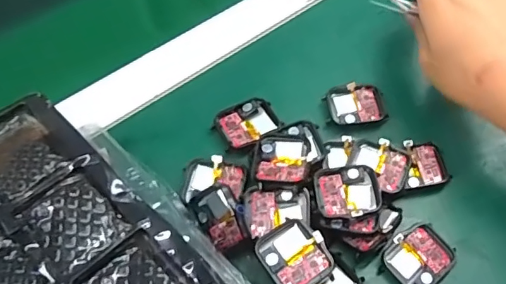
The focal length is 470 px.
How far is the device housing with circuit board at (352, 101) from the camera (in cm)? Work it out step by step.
Endpoints: (326, 103), (383, 103)
True size ≈ 4.5 cm
Size in pixels = 383 - 326 = 57 px
Depth = focal length × true size / size in pixels = 470 × 4.5 / 57 = 37.1 cm
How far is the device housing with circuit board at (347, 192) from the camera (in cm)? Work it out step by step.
Endpoints: (314, 192), (380, 192)
True size ≈ 4.4 cm
Size in pixels = 380 - 314 = 66 px
Depth = focal length × true size / size in pixels = 470 × 4.4 / 66 = 31.3 cm
